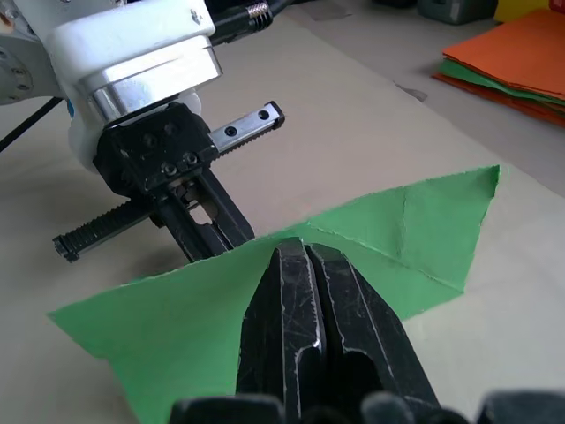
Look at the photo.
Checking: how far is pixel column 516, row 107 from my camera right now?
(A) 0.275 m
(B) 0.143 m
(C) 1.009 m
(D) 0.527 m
A
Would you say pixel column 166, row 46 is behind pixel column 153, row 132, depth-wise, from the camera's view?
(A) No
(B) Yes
A
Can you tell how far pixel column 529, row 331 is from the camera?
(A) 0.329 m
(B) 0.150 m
B
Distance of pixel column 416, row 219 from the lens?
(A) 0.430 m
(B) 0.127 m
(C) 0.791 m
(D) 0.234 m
B
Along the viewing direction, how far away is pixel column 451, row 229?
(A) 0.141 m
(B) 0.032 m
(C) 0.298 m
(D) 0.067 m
A
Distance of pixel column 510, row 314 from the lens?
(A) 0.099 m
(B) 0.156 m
B
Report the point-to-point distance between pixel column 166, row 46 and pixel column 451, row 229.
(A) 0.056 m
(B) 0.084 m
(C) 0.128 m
C
